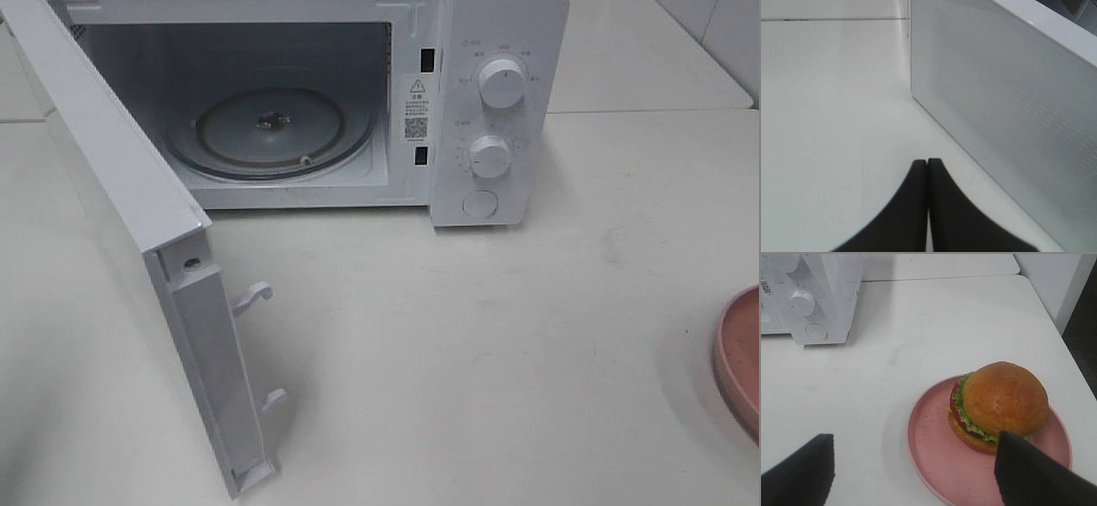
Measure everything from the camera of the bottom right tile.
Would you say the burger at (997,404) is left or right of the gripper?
right
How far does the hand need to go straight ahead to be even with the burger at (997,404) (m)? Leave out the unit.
0.19
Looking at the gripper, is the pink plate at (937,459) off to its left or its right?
right
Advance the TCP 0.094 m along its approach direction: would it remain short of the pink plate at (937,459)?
Yes.
